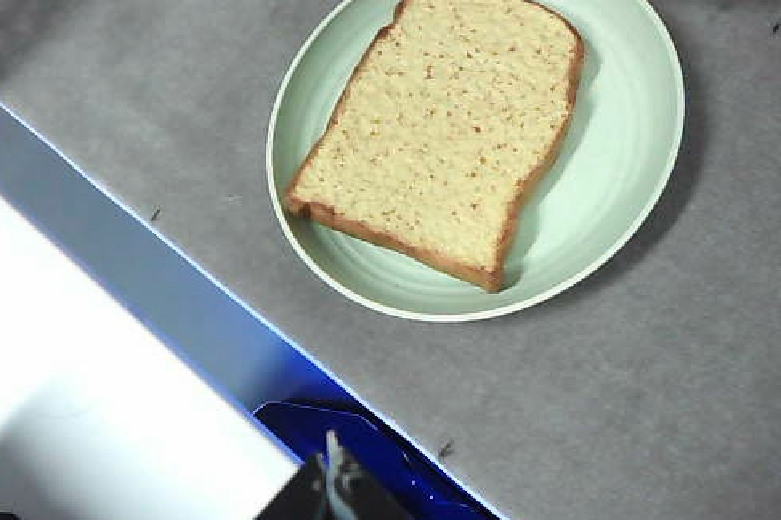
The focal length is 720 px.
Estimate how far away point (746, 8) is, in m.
0.339
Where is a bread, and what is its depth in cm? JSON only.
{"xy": [453, 113], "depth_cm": 35.5}
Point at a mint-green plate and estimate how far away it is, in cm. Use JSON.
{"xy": [602, 188], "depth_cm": 33.7}
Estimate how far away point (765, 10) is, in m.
0.336
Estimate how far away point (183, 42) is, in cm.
44.7
